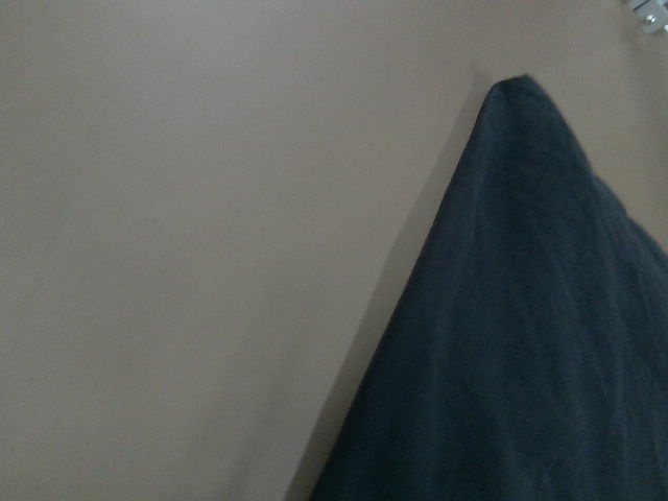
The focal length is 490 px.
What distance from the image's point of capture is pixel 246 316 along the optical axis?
7.97 inches

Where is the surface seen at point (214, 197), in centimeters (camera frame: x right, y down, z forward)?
(-5.2, -2.4, 20.9)

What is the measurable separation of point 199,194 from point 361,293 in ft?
0.284

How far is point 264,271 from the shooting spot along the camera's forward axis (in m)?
0.211

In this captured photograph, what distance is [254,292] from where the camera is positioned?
20.6cm

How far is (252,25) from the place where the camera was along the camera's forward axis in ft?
0.809

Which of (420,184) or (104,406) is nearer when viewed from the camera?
(104,406)

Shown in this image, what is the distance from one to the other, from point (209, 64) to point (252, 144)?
0.142ft

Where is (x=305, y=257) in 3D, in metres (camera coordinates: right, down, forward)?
(-0.013, 0.002, 0.222)

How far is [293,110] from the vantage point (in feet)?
0.800

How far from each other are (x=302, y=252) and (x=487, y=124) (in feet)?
0.544

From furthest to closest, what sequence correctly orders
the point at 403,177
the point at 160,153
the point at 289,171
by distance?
the point at 403,177
the point at 289,171
the point at 160,153

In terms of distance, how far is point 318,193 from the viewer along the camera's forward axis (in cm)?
23.6

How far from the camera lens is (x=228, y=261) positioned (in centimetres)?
20.5

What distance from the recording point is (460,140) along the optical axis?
0.300 metres

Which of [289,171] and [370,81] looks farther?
[370,81]

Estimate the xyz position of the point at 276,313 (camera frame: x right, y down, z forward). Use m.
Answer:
(-0.025, 0.026, 0.209)

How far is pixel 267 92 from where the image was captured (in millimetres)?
239

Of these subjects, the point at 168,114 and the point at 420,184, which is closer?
the point at 168,114

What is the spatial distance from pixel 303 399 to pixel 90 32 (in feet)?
0.587

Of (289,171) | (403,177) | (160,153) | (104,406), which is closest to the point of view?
(104,406)

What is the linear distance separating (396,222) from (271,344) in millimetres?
94

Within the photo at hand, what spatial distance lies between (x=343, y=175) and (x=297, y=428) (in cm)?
12.2
